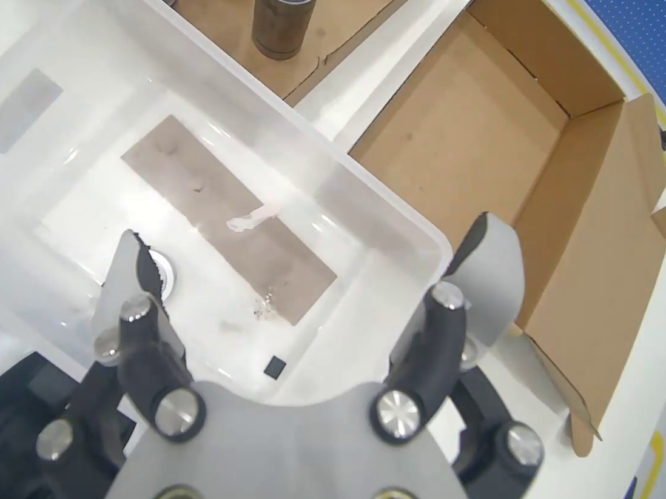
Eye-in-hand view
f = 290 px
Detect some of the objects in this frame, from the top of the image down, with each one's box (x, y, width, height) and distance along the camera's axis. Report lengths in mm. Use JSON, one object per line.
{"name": "white round object", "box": [149, 249, 26, 57], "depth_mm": 241}
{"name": "small black square", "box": [264, 356, 22, 24], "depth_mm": 257}

